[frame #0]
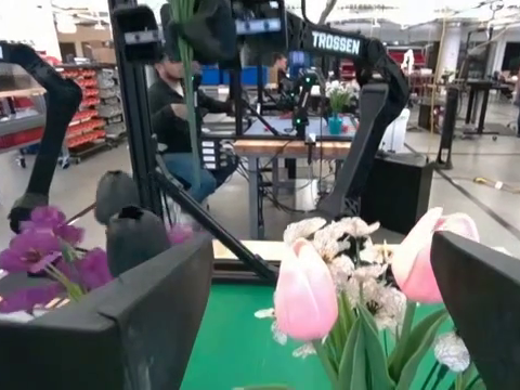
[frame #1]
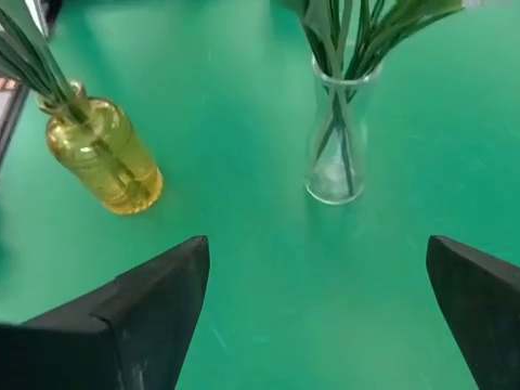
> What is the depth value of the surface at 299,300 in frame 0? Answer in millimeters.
About 171 millimetres.
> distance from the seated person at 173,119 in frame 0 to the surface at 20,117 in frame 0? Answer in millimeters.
About 2370 millimetres.
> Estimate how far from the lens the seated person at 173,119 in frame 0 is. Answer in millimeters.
About 2145 millimetres.
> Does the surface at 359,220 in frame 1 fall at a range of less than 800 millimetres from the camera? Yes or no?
Yes.
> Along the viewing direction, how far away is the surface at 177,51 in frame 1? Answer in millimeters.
About 502 millimetres.
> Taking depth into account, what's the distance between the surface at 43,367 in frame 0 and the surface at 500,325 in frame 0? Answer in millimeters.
About 85 millimetres.
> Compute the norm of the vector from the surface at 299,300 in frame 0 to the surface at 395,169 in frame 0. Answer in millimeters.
About 2686 millimetres.
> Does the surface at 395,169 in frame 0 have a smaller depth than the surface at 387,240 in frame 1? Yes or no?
No.
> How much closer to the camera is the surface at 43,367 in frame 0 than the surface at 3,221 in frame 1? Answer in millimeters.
341 millimetres.
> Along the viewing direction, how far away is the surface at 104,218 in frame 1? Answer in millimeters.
About 370 millimetres.
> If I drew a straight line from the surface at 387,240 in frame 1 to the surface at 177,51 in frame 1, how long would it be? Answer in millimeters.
About 387 millimetres.
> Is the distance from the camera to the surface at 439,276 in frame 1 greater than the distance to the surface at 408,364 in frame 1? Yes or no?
No.
